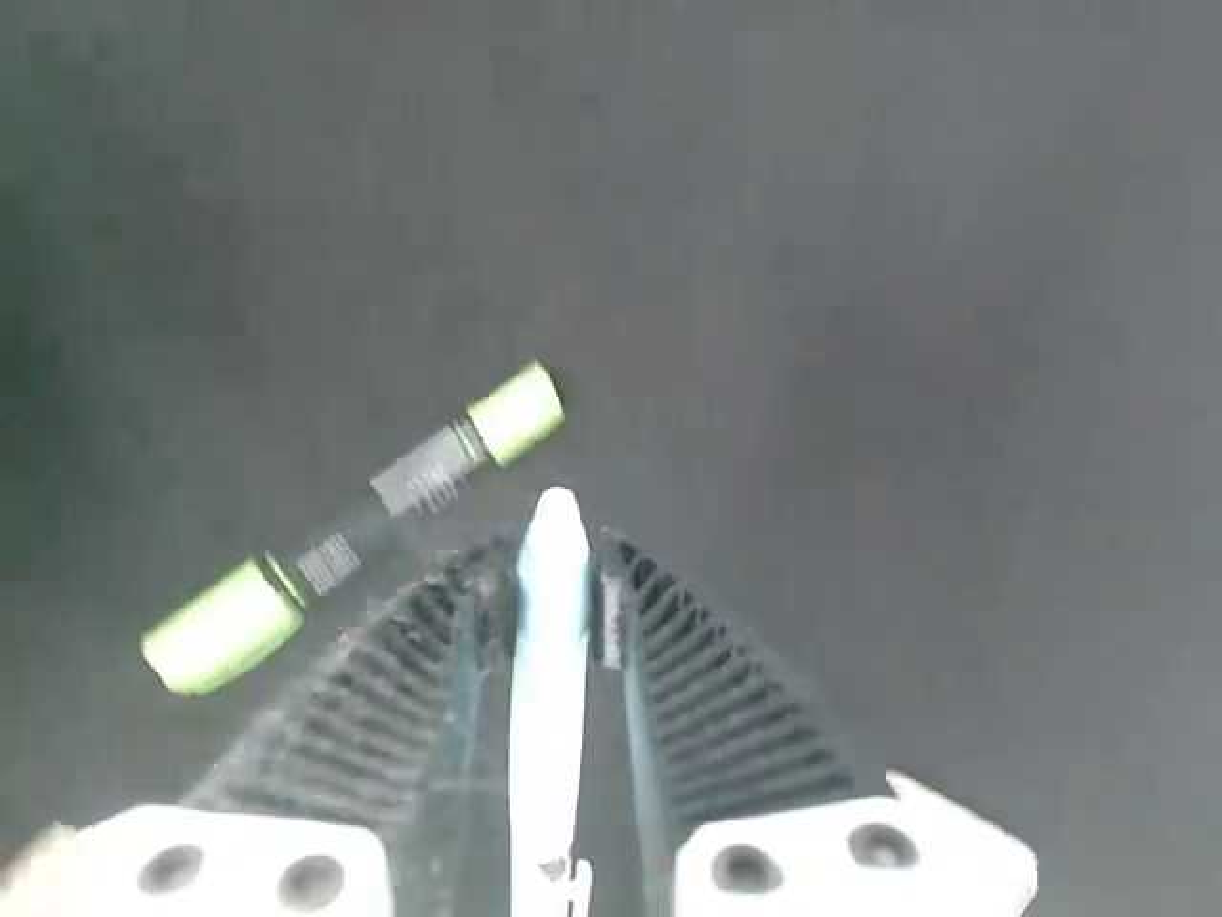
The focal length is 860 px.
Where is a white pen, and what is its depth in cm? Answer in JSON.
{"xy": [554, 562], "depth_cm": 12.3}
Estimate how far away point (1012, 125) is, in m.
0.28
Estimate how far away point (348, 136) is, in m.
0.24
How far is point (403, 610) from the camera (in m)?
0.11
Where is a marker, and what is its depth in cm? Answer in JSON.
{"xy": [239, 619], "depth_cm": 26.2}
